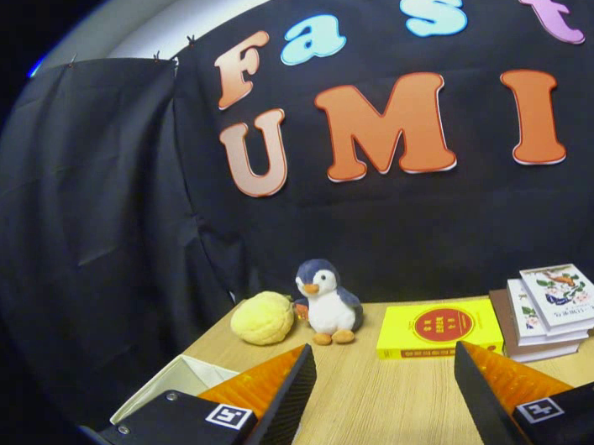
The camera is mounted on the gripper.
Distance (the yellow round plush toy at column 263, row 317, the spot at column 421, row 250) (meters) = 0.448
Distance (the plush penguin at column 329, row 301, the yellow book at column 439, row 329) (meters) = 0.243
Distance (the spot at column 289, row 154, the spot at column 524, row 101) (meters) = 0.680
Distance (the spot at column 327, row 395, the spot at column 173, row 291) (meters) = 0.876
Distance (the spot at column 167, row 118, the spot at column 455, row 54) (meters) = 1.231
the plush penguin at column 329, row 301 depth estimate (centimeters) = 57.6
